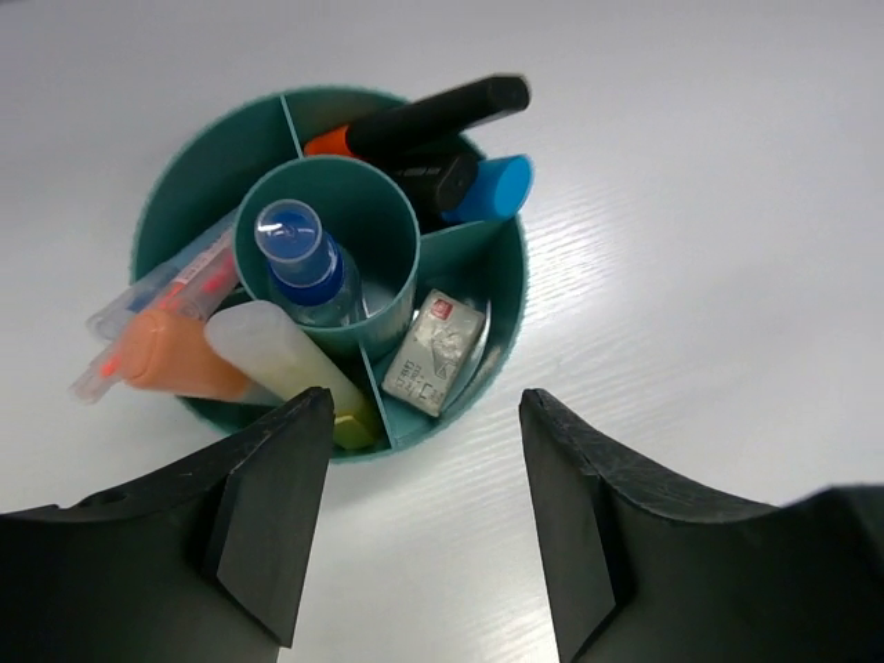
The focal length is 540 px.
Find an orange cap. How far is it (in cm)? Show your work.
Position in the image: (167, 355)
Edges: (181, 393), (192, 319)
Apparent size = √((192 - 181)² + (393 - 319)²) = 75 px
Actual size ≈ 2.2 cm
Distance = focal length × actual size / apparent size = 540 × 2.2 / 75 = 15.8 cm
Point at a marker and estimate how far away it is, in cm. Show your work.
Position in the image: (388, 131)
Edges: (410, 104), (423, 143)
Apparent size = √((423 - 410)² + (143 - 104)²) = 41 px
Actual size ≈ 1.5 cm
Distance = focal length × actual size / apparent size = 540 × 1.5 / 41 = 19.8 cm
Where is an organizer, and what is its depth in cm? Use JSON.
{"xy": [243, 162], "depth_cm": 22.6}
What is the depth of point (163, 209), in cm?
20.6
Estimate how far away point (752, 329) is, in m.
0.31
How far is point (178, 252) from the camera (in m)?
0.22
